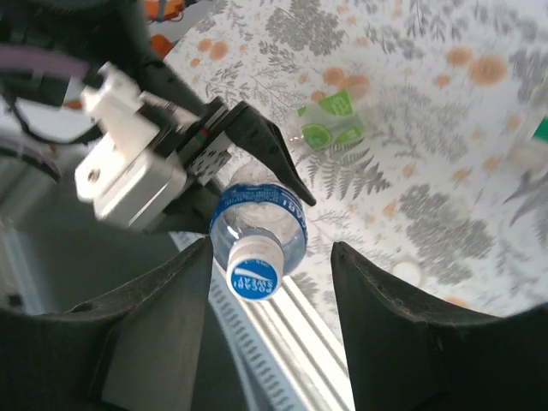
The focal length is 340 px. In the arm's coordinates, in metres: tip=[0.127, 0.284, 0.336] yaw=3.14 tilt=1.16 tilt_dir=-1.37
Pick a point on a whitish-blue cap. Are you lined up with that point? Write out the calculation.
Whitish-blue cap: pixel (254, 276)
Going straight down, the gripper lands at: (379, 274)
Gap right in the image ≈ -0.019 m
Gap up in the image ≈ -0.011 m
Image right, in the arm's axes = (cos(yaw), sin(yaw)) = (cos(3.14), sin(3.14)) = (-1.000, 0.002)
Image up, in the arm's axes = (-sin(yaw), cos(yaw)) = (-0.002, -1.000)
Move = gap right · image right + gap up · image up = -0.019 · (-1.000, 0.002) + (-0.011) · (-0.002, -1.000) = (0.019, 0.011) m
Target = tip + move = (0.127, 0.284) + (0.019, 0.011) = (0.146, 0.295) m
Distance to move = √(0.019² + 0.011²) = 0.022 m
Lined up (within 0.02 m)? 0.022 ≥ 0.02, so no
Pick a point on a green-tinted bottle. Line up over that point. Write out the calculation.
Green-tinted bottle: pixel (330, 120)
Going straight down, the gripper lands at: (379, 274)
Gap right in the image ≈ -0.040 m
Gap up in the image ≈ 0.200 m
Image right, in the arm's axes = (cos(yaw), sin(yaw)) = (cos(3.14), sin(3.14)) = (-1.000, 0.002)
Image up, in the arm's axes = (-sin(yaw), cos(yaw)) = (-0.002, -1.000)
Move = gap right · image right + gap up · image up = -0.040 · (-1.000, 0.002) + 0.200 · (-0.002, -1.000) = (0.040, -0.200) m
Target = tip + move = (0.127, 0.284) + (0.040, -0.200) = (0.167, 0.084) m
Distance to move = √(0.040² + (-0.200)²) = 0.204 m
Already lined up (within 0.02 m)? 0.204 ≥ 0.02, so no
